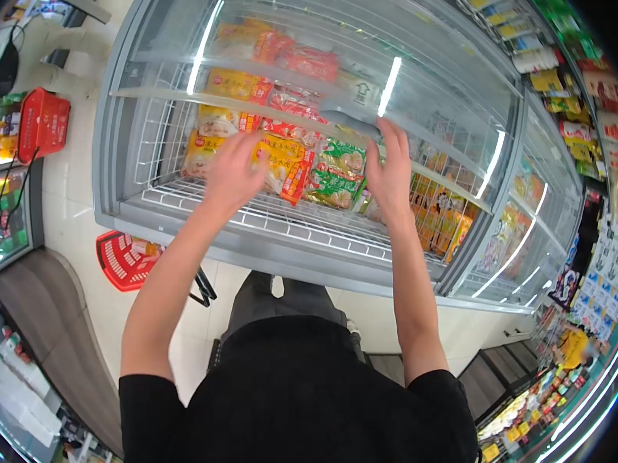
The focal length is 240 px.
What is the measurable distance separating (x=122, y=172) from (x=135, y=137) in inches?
3.67

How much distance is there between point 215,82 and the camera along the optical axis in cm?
67.9

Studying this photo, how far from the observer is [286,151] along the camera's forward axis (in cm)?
85.0

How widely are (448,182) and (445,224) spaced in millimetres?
422

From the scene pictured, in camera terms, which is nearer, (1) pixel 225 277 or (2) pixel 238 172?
(2) pixel 238 172

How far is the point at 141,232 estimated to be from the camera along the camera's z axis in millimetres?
452

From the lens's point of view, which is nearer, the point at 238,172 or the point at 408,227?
the point at 238,172

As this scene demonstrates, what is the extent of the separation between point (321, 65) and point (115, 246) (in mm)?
1321

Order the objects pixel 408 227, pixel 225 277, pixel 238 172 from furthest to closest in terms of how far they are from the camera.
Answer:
pixel 225 277, pixel 408 227, pixel 238 172

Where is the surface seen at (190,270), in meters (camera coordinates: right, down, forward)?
(-0.164, 0.054, 0.297)

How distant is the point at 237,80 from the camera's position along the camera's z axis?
26.69 inches

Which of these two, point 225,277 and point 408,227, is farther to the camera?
point 225,277

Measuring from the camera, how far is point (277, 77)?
28.06 inches

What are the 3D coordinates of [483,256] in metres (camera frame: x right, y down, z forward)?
(0.761, 0.102, 0.824)

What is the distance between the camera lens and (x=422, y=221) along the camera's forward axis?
38.22 inches

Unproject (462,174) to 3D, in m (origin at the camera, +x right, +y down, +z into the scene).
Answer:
(0.791, -0.289, 1.011)

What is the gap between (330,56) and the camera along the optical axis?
739mm

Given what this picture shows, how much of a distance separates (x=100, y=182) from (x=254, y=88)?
0.587 m

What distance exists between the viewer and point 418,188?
41.24 inches

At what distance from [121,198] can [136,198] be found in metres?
0.047

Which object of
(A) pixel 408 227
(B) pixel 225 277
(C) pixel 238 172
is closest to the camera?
(C) pixel 238 172

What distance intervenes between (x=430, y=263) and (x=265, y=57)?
0.896m

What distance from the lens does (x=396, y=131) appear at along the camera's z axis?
32.2 centimetres
